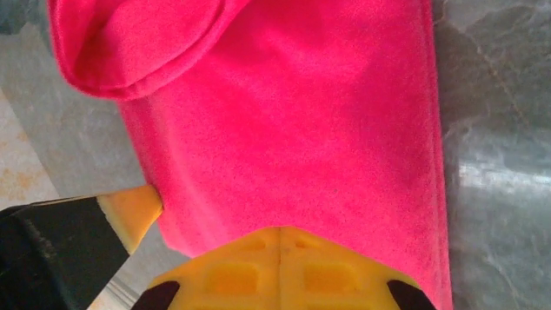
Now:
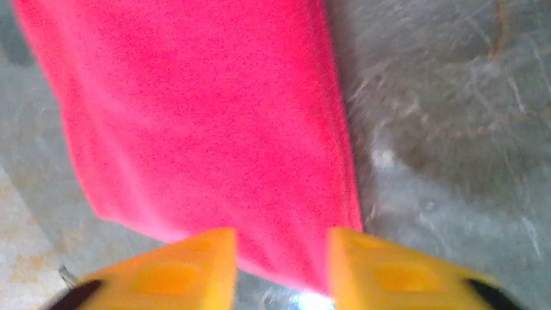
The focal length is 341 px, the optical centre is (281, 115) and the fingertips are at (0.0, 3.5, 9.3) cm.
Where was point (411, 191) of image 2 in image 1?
[484, 235]
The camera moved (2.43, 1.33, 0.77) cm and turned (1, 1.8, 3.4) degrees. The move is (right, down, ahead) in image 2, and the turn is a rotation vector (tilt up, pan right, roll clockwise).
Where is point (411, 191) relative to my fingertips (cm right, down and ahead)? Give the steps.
Match in image 1: (484, 235)
Lens distortion: small
Corrected for the turn = (484, 235) rotated by (-1, -1.8, -3.4) degrees = (478, 228)
Disparity in x = 478 - 411 = 67 px
Pixels from centre = 478 - 281 = 197 px
Depth = (focal length · move right - pixels from centre · move ahead) / disparity = (341 · 2.43 - 197 · 0.77) / 67 = (828.63 - 151.69) / 67 = 676.94 / 67 = 10.1 cm
Right of the camera = (x - centre x) · depth / focal length = (411 - 281) · 10.1 / 341 = 3.9 cm
Down from the camera = (y - centre y) · depth / focal length = (191 - 115) · 10.1 / 341 = 2.3 cm
From the fingertips = (right, down, depth) - fingertips = (3.9, 2.3, 10.1) - (0.0, 3.5, 9.3) = (3.9, -1.2, 0.8) cm
Between the fingers? maybe
